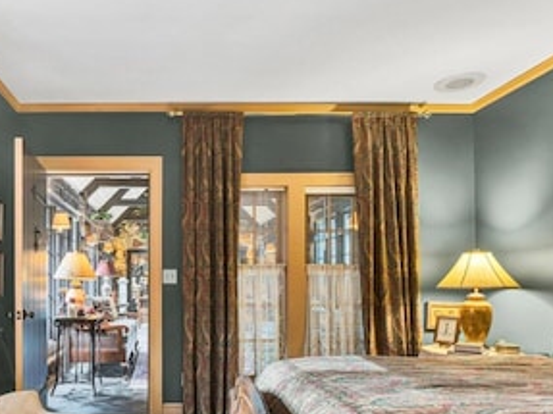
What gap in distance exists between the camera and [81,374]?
204 inches

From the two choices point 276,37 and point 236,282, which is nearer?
point 276,37

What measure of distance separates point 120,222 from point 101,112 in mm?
5712

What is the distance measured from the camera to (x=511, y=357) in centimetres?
283

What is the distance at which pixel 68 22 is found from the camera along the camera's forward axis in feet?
8.29

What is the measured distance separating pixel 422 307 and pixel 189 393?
81.4 inches

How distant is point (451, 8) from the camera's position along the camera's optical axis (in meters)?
2.92

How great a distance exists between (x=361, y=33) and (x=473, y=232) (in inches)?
86.4

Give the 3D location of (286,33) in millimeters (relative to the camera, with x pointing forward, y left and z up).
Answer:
(2947, 1, 970)

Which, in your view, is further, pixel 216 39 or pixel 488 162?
pixel 488 162

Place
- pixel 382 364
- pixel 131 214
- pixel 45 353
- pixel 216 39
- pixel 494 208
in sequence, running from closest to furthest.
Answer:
pixel 382 364, pixel 216 39, pixel 45 353, pixel 494 208, pixel 131 214

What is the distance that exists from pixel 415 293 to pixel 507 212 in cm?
88

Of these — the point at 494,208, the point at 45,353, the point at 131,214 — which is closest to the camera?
the point at 45,353

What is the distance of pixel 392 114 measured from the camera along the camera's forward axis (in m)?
4.35

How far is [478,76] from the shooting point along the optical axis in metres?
3.95

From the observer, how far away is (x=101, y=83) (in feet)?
11.2

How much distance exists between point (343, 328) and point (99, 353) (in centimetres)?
251

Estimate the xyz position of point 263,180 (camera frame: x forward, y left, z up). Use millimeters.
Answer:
(4144, 171, 206)

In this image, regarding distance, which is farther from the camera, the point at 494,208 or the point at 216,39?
the point at 494,208

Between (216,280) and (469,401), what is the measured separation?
2353mm

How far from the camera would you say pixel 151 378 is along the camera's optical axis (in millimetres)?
3721

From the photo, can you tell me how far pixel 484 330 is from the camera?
143 inches

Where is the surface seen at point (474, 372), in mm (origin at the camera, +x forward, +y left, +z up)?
(2365, -844, -767)
